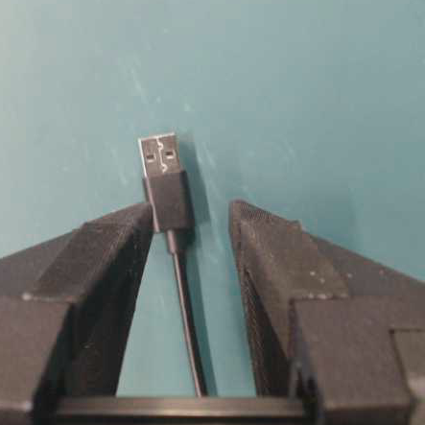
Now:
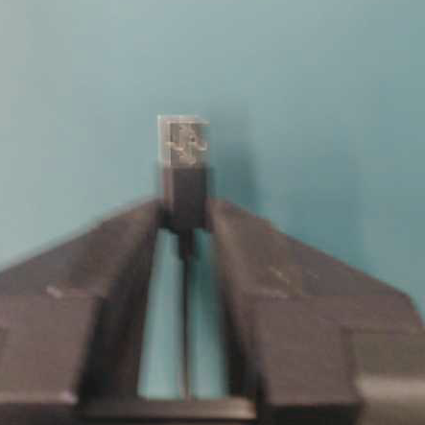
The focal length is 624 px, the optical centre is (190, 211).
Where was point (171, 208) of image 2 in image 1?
moved
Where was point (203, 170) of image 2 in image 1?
moved
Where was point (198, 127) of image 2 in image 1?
moved
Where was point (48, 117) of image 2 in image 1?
out of view
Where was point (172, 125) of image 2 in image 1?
moved
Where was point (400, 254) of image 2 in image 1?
[308, 8]
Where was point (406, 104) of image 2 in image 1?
out of view
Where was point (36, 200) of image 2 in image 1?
out of view
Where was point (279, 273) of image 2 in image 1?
on the gripper
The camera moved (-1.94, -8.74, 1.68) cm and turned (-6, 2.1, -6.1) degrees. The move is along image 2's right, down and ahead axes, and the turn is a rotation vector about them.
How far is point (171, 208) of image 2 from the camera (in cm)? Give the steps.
In image 1: it moved, so can't triangulate
Depth by eye ≈ 16.0 cm
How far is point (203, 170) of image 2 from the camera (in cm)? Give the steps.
In image 1: it moved, so can't triangulate
Depth by eye ≈ 16.0 cm
